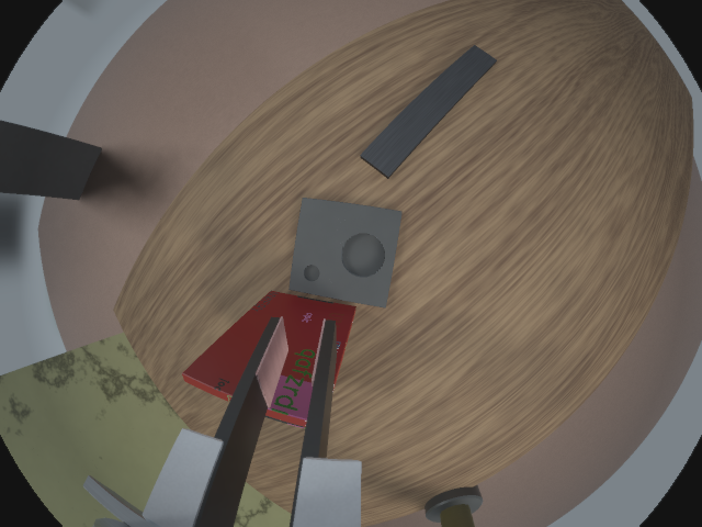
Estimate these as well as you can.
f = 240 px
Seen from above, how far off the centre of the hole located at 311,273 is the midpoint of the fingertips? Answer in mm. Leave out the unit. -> 31
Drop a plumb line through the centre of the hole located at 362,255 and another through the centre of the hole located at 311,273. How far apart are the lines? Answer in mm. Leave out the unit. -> 47
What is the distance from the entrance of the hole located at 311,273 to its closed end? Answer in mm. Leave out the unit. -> 5
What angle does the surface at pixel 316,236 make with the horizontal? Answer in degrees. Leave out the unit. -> 0
